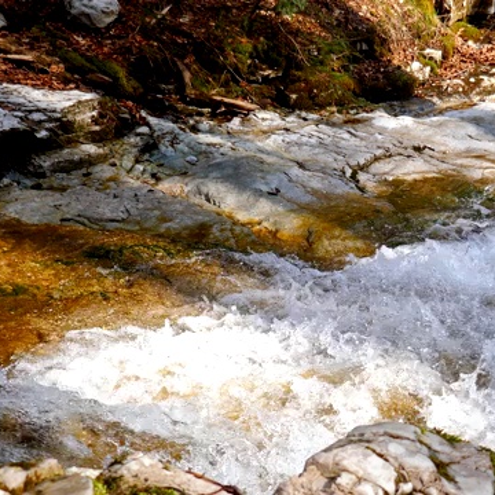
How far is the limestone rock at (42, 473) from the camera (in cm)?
226.0
